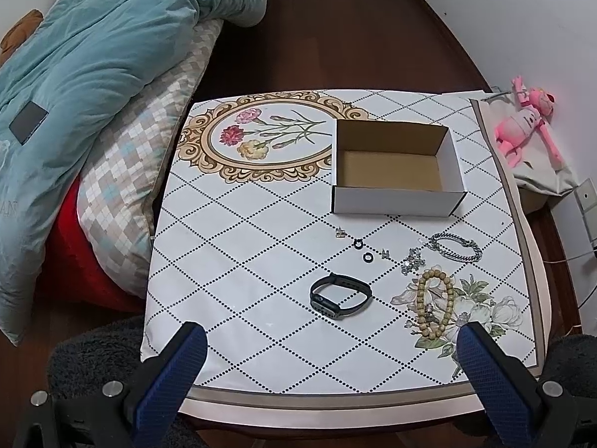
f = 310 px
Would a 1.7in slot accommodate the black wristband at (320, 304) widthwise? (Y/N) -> N
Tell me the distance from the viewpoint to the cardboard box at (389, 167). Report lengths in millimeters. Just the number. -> 466
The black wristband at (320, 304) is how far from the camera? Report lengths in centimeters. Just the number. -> 37.5
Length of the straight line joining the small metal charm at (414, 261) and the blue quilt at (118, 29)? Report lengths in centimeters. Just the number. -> 71.5
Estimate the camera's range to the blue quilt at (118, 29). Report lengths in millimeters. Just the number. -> 404
